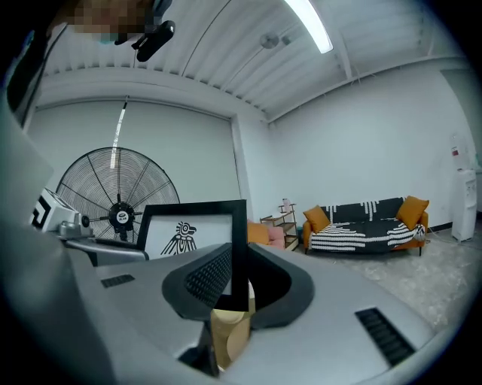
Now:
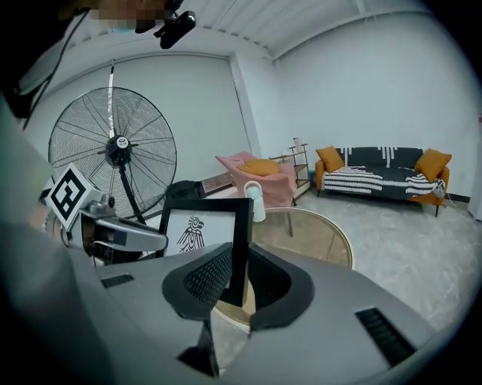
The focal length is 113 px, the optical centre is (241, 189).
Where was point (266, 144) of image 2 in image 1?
[257, 205]
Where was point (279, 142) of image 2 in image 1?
[270, 203]
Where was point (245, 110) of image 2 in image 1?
[241, 172]
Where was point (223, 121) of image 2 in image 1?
[220, 181]
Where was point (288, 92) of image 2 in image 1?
[280, 154]
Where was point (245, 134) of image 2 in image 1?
[239, 194]
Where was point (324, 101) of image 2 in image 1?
[311, 164]
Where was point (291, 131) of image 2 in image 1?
[280, 191]
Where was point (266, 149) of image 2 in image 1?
[258, 210]
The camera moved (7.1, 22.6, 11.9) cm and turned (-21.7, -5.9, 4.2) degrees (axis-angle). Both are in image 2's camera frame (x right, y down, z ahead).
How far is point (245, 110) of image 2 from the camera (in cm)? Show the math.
Match in image 1: (241, 172)
Lens distortion: too large to triangulate
Depth ≈ 149.7 cm
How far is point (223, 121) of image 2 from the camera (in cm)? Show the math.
Match in image 1: (220, 181)
Lens distortion: too large to triangulate
Depth ≈ 142.8 cm
